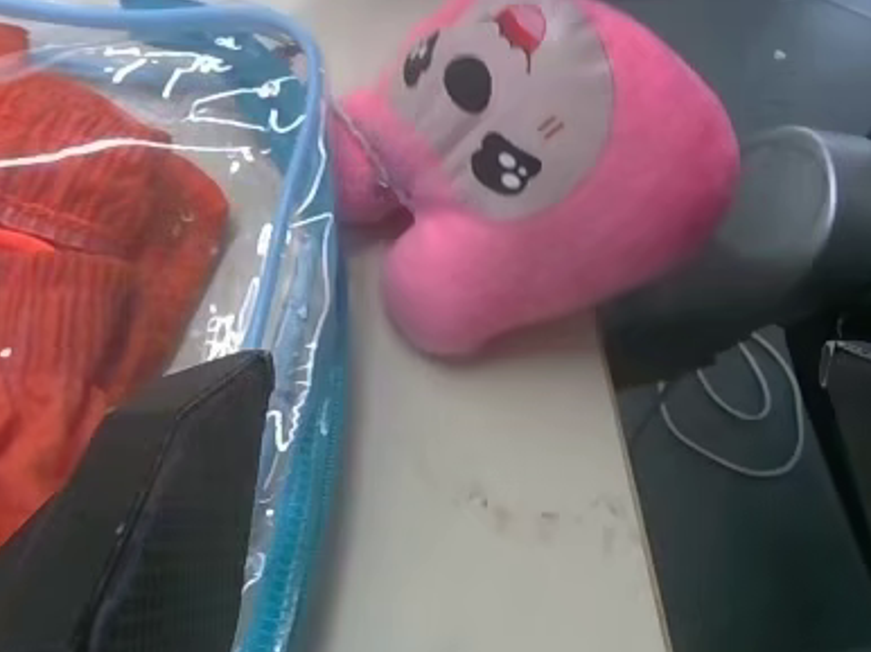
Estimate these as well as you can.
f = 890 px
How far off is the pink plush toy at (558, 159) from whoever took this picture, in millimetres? 203
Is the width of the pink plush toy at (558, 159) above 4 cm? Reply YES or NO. YES.
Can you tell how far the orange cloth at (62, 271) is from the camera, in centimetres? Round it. 20
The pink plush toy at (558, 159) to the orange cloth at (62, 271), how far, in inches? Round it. 5
